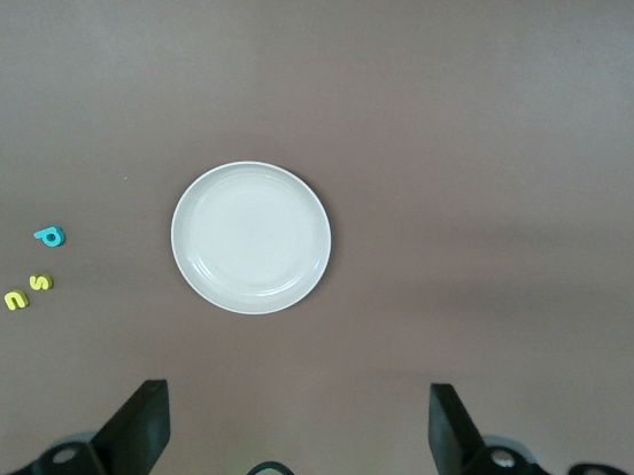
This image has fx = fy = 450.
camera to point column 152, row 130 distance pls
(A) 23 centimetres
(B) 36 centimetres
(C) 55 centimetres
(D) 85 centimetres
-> (C) 55 centimetres
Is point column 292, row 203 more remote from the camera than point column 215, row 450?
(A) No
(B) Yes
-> (A) No
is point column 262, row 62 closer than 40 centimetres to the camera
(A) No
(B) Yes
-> (A) No
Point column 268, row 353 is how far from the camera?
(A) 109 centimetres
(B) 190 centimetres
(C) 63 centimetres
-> (C) 63 centimetres
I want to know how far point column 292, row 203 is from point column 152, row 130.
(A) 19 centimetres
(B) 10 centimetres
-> (A) 19 centimetres
